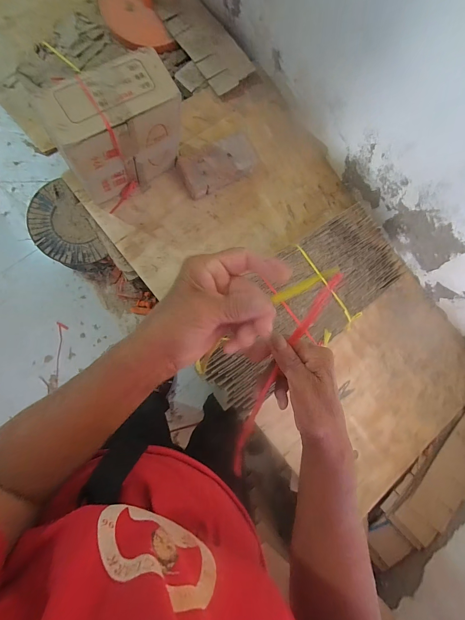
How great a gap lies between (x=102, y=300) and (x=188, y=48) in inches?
33.77

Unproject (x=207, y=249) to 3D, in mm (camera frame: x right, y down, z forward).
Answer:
(-79, -190, 882)

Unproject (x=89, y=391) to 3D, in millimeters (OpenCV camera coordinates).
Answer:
(-125, 71, 245)

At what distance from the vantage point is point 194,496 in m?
0.307

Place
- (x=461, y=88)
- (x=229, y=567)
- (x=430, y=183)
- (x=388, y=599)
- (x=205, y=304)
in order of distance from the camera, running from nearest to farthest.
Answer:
1. (x=205, y=304)
2. (x=229, y=567)
3. (x=461, y=88)
4. (x=430, y=183)
5. (x=388, y=599)

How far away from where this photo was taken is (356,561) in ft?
0.840

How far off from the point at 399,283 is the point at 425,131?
46.9 cm

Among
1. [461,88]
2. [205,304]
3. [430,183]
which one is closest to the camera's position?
[205,304]

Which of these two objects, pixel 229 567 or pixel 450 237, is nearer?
pixel 229 567

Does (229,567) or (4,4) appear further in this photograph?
(4,4)

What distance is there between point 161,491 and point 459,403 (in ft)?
3.581

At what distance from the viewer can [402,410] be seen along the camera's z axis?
0.930 m

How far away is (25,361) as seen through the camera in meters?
1.119

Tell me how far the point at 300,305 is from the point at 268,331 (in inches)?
20.54

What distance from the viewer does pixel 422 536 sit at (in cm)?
88.2

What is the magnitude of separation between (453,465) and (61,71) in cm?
170.3

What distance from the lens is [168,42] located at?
91.9 centimetres

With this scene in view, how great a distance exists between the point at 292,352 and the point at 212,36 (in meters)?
1.120

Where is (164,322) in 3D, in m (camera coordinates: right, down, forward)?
(-0.052, 0.009, 0.214)

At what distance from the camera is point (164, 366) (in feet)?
0.772

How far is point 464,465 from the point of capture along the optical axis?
36.44 inches

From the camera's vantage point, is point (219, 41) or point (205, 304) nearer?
point (205, 304)

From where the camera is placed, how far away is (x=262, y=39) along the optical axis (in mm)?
849
